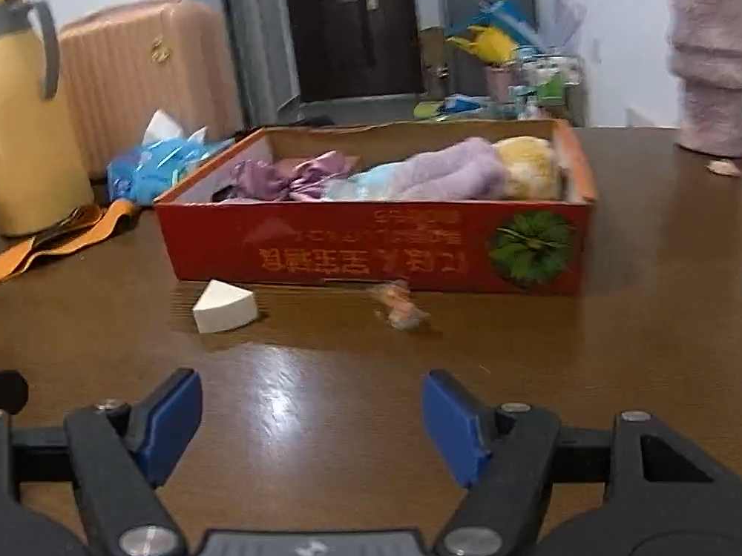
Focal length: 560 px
Q1. To slide the purple satin bow away from the yellow plush, which way should I push it, left or right, from the camera's view?
A1. left

Q2. Suppose a fan blew on the yellow plush from the side that faces away from the centre of the picture. Which way would it get pushed, left or right?
A2. left

